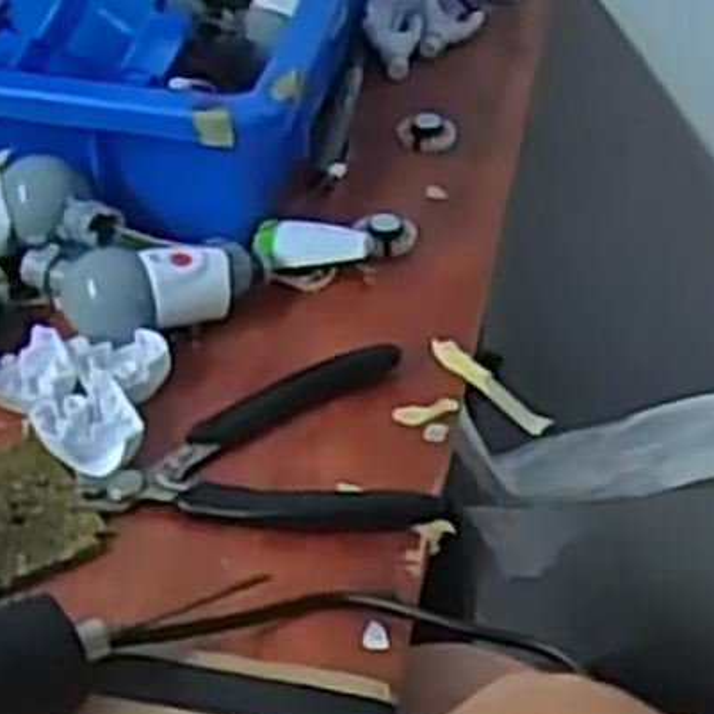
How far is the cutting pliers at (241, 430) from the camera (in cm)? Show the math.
Edge pixels: (80, 483), (450, 515)
True size across the line of sight ≈ 12.6 cm
Size in the image = sqrt((450 - 80)^2 + (515 - 483)^2) = 371 px
Focal length ≈ 1400 px
Depth = focal length * true size / size in the image = 1400 * 12.6 / 371 = 47.5 cm
